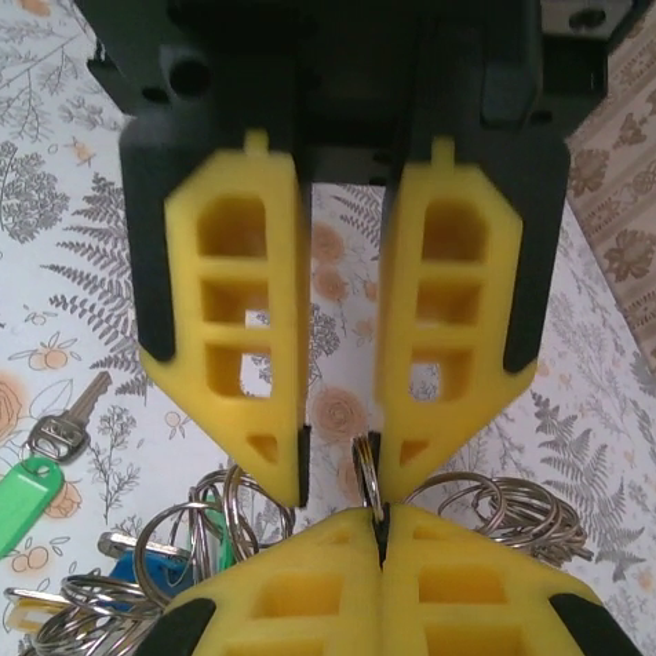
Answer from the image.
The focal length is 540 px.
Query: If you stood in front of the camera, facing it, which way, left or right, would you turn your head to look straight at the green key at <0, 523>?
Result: Right
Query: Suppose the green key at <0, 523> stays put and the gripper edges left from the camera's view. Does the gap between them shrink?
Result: Yes
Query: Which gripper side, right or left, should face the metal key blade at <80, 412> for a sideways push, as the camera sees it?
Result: Left
